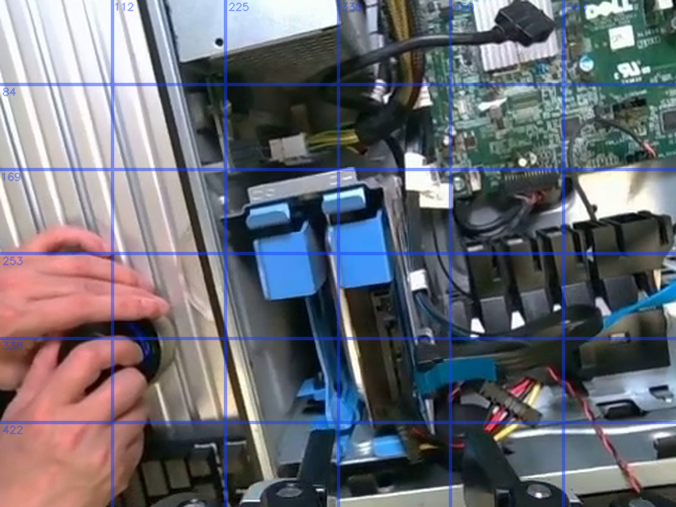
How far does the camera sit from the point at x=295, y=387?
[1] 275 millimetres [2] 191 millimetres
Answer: 1
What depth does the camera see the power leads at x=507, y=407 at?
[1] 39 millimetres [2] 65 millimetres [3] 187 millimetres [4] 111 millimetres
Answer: 3
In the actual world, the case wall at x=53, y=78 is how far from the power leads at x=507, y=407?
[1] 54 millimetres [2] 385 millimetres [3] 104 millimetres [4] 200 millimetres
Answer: 2
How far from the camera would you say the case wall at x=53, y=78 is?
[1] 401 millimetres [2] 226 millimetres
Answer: 1
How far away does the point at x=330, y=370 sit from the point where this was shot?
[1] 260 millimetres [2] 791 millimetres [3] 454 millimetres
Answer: 1
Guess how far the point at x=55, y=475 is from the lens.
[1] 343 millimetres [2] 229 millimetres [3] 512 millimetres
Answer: 1
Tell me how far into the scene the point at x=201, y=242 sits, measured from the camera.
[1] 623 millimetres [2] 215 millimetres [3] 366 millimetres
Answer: 2
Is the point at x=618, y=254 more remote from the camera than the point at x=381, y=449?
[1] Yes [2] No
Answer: 1
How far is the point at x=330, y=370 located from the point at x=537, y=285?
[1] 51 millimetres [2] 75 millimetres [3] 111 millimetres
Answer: 3
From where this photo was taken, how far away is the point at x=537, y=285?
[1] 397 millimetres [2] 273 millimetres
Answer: 2
